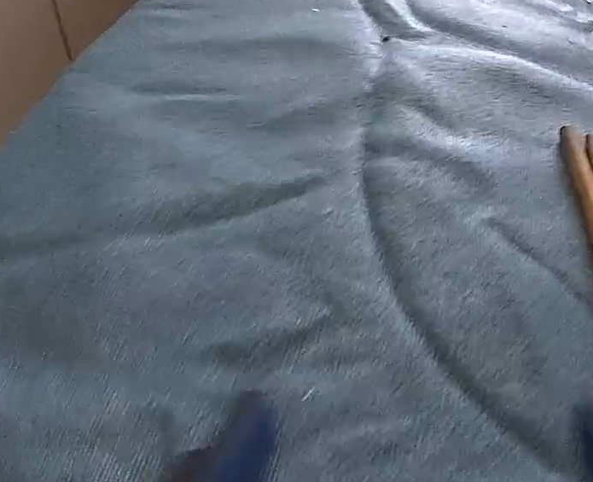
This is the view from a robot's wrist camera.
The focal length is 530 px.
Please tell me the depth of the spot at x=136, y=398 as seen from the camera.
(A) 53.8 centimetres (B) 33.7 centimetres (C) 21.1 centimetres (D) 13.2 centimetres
(D)
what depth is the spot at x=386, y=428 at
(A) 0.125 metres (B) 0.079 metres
(A)
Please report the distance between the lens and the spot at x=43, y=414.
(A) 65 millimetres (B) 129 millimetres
(B)
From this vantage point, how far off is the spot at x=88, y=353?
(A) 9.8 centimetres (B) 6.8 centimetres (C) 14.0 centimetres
(C)
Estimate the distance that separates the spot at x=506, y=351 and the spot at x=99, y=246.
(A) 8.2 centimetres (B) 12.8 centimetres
(B)
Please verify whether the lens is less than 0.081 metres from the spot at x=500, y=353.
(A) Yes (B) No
(B)
